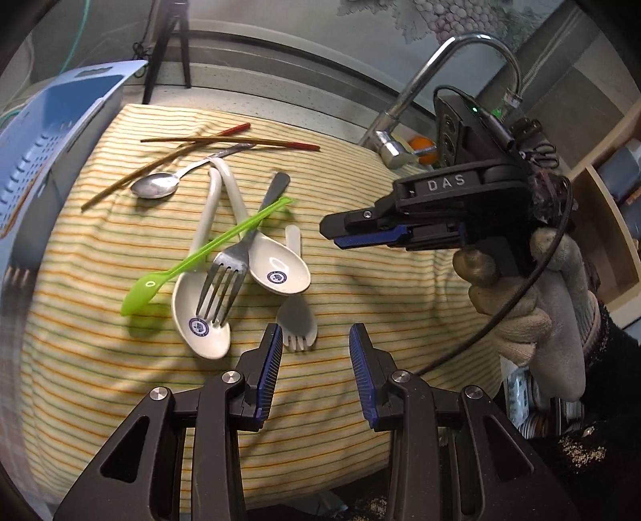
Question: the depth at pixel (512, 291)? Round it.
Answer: 12 centimetres.

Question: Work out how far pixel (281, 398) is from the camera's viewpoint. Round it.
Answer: 15 centimetres.

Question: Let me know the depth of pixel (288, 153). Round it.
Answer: 27 centimetres.

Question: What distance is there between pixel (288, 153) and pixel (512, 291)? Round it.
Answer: 27 centimetres.

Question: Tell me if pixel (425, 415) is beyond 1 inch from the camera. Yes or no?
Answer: Yes.

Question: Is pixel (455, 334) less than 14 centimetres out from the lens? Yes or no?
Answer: No.

